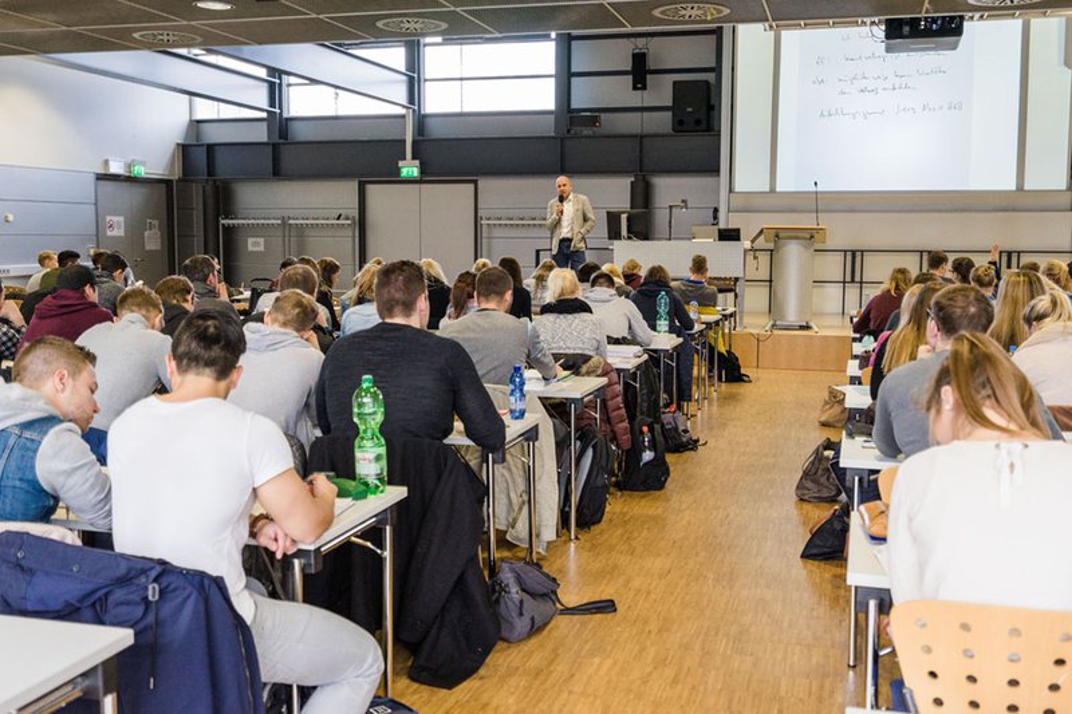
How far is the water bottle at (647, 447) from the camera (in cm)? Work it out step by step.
Endpoints: (646, 424), (647, 463)
True span ≈ 24.0 cm
Span in pixels = √((647 - 646)² + (463 - 424)²) = 39 px
Focal length ≈ 1090 px
Depth = focal length · true span / span in pixels = 1090 · 24.0 / 39 = 670.8 cm
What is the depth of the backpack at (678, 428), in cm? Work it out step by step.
Endpoints: (676, 410), (676, 453)
True span ≈ 31.6 cm
Span in pixels = 453 - 410 = 43 px
Depth = focal length · true span / span in pixels = 1090 · 31.6 / 43 = 801.0 cm
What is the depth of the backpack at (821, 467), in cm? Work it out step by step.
Endpoints: (826, 438), (826, 503)
True span ≈ 38.9 cm
Span in pixels = 503 - 438 = 65 px
Depth = focal length · true span / span in pixels = 1090 · 38.9 / 65 = 652.3 cm
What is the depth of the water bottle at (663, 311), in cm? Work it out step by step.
Endpoints: (663, 290), (662, 333)
True span ≈ 34.9 cm
Span in pixels = √((663 - 662)² + (333 - 290)²) = 43 px
Depth = focal length · true span / span in pixels = 1090 · 34.9 / 43 = 884.7 cm
